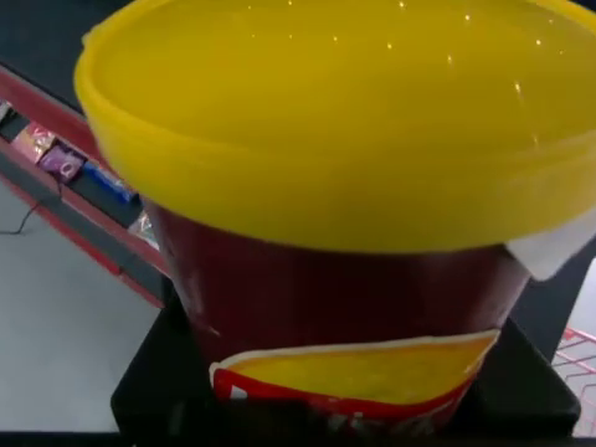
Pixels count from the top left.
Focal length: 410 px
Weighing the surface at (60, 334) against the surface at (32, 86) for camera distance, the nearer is the surface at (32, 86).
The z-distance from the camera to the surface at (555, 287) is 29.6 cm.
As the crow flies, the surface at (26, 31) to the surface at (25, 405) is 107.9 cm.
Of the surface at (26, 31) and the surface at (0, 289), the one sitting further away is the surface at (0, 289).
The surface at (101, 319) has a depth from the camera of 121.7 cm.
